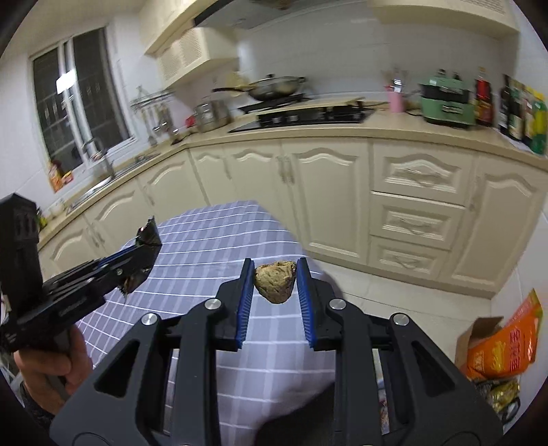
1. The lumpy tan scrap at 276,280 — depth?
About 4.5 inches from the camera.
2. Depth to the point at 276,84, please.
Estimated at 39.6 inches.
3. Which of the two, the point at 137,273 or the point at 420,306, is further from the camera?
The point at 420,306 lies farther out.
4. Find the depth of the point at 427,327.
27.0 inches, roughly.
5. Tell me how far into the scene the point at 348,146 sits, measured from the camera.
Somewhere near 29.0 inches.
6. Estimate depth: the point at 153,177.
The point at 153,177 sits about 47.5 inches away.
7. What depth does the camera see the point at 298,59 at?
Estimated at 43.8 inches.
